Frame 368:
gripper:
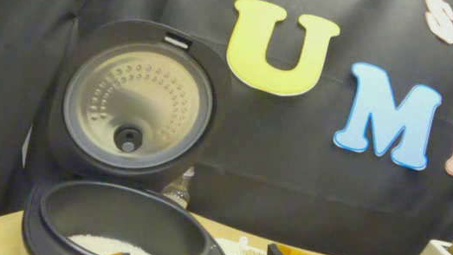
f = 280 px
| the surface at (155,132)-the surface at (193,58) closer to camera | the surface at (193,58) |
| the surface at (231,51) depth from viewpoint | 0.895 metres |
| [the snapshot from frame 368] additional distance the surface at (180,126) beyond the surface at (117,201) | 0.061 metres |
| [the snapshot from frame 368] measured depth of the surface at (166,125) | 0.450 metres |
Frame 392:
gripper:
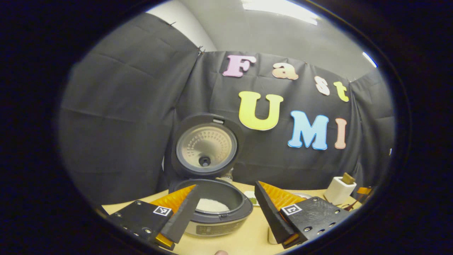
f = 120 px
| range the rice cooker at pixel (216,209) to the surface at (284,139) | 0.748 metres |
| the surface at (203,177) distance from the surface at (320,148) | 0.963 metres |
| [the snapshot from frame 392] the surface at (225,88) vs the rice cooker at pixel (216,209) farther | the surface at (225,88) |
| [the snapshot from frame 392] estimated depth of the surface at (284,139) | 0.817 metres |
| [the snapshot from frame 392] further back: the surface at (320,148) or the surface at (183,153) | the surface at (320,148) |
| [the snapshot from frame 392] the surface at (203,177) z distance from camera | 0.418 metres |
